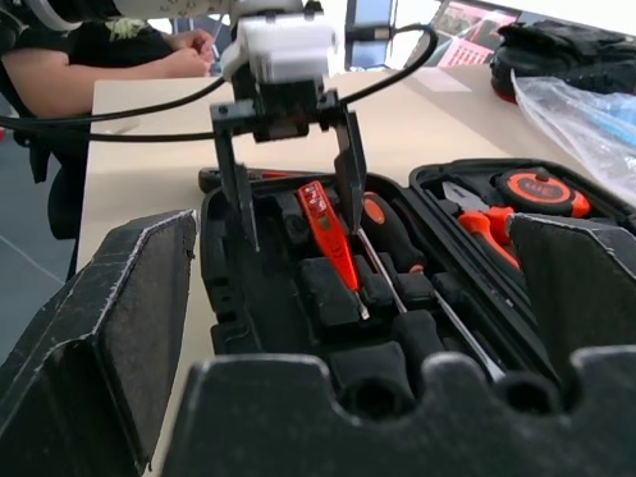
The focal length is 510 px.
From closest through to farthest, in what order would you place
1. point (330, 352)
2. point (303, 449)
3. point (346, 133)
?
1. point (303, 449)
2. point (330, 352)
3. point (346, 133)

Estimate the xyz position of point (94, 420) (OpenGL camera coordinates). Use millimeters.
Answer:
(-27, -22, -63)

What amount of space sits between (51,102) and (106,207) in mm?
550

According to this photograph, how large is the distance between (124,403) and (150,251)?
2.2 centimetres

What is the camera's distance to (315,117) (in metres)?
0.293

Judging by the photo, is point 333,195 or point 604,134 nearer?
point 333,195

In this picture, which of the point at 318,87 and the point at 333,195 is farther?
the point at 333,195

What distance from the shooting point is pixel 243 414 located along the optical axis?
47 mm

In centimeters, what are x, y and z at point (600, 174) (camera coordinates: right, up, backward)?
(23.4, 5.3, -41.3)

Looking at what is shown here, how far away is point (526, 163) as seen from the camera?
40.7 cm

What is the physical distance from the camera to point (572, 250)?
79 mm

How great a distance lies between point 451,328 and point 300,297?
0.082 metres

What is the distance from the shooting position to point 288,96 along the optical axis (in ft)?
0.903

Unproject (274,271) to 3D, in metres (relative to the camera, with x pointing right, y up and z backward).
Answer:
(-0.025, -0.019, -0.302)

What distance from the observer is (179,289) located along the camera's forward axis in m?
0.092

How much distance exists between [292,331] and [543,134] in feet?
1.322

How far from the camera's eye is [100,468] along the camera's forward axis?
0.065m

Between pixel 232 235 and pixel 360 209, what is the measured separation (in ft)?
0.273

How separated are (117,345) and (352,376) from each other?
0.170 m

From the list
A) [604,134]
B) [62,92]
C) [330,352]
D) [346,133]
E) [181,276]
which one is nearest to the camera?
[181,276]

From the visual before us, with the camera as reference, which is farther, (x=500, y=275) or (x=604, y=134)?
(x=604, y=134)

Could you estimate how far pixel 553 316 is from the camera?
0.087 m

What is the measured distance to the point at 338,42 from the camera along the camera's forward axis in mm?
257
